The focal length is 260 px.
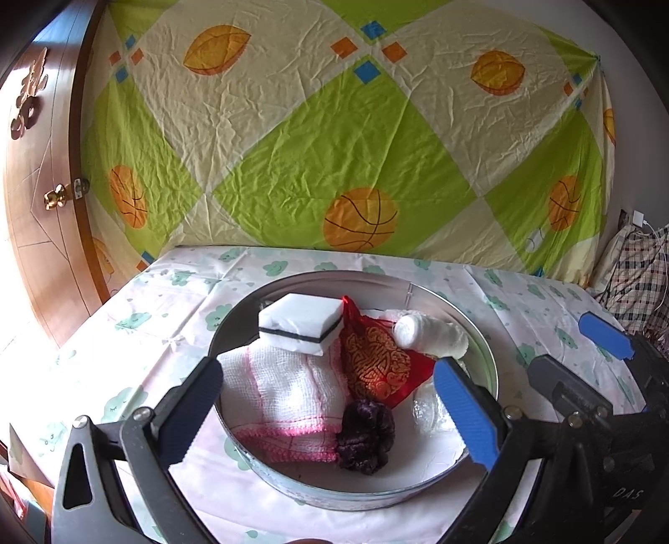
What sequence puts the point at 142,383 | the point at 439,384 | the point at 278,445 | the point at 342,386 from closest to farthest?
the point at 439,384 → the point at 278,445 → the point at 342,386 → the point at 142,383

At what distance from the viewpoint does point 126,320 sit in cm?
30.8

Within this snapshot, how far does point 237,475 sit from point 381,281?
276 millimetres

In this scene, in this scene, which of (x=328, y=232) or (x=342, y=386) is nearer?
(x=342, y=386)

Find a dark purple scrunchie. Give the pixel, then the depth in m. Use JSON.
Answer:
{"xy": [366, 435], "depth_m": 0.162}

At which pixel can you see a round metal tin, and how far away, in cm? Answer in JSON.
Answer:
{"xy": [487, 356], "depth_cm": 20.4}

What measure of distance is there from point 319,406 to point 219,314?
23.9cm

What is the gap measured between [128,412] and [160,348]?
0.104 m

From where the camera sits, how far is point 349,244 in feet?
1.722

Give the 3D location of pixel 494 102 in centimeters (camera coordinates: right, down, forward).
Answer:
(33.1, -36.3, 32.4)

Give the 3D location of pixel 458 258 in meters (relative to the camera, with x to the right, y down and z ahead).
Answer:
(0.307, -0.065, 0.541)

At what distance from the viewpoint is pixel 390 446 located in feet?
0.557

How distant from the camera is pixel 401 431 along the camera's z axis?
0.188 metres

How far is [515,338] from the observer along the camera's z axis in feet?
1.037

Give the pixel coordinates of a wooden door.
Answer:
(38, 209)

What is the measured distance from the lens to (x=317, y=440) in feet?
0.528

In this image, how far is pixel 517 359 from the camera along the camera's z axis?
0.276 meters

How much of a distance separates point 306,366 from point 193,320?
0.728 feet

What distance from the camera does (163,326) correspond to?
1.014ft

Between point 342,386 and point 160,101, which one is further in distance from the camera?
point 160,101

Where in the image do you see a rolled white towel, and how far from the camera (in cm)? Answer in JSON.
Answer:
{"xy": [431, 335], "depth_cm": 21.3}
